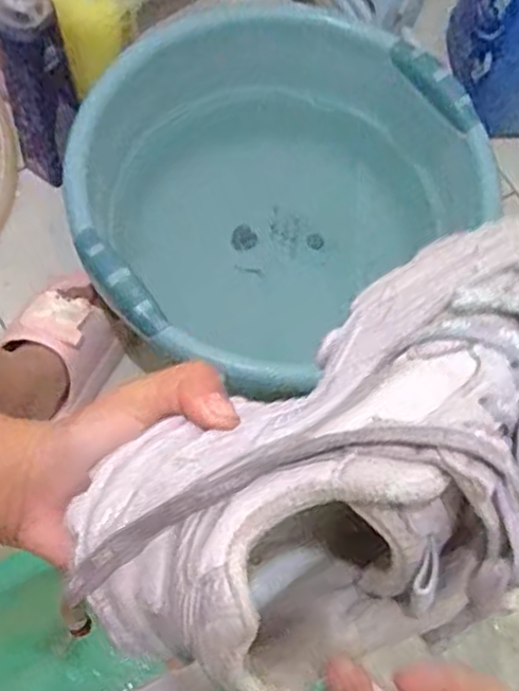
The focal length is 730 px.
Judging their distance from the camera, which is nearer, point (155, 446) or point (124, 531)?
point (124, 531)

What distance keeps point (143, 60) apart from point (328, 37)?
0.554ft

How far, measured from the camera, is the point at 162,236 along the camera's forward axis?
0.78 m

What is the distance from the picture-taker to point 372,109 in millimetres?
774

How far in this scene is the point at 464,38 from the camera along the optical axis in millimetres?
849

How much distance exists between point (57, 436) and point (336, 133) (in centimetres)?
57.5

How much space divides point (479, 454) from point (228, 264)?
2.039 feet

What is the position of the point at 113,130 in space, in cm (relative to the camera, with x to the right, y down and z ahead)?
(-13.4, -18.4, 72.7)

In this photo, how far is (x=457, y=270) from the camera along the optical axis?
0.902ft

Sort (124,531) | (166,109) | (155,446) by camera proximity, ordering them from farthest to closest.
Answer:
(166,109), (155,446), (124,531)

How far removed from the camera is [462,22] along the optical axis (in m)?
0.85

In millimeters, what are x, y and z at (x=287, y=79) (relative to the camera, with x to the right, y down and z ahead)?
(24, -233, 763)

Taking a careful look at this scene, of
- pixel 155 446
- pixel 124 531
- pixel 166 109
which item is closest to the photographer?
pixel 124 531

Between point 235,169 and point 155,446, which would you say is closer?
point 155,446

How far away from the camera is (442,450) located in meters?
0.20

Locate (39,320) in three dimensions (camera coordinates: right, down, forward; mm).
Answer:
(-200, -16, 679)

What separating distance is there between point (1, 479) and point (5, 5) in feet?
1.67

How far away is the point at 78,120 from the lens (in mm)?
685

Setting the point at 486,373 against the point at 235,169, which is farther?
the point at 235,169

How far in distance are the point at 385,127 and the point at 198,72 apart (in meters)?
0.18

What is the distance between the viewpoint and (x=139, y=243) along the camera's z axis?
752mm

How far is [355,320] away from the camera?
279mm

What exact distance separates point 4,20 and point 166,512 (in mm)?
577
